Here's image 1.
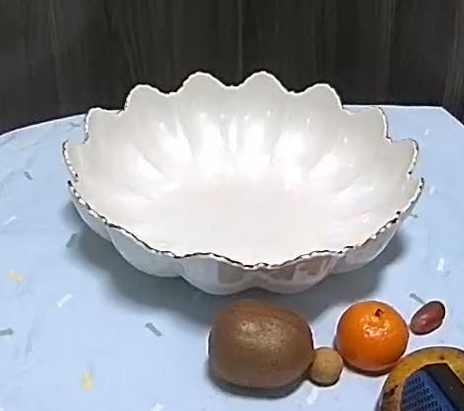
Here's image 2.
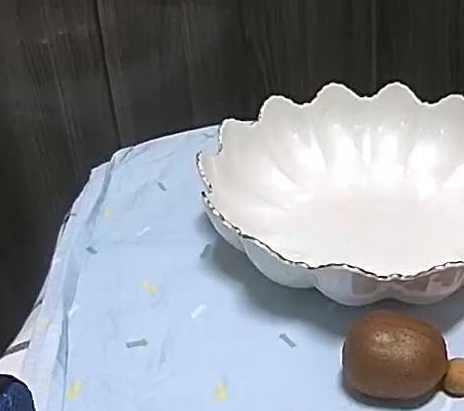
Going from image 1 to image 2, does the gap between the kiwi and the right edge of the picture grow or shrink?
shrink
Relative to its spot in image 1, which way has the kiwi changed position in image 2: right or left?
right
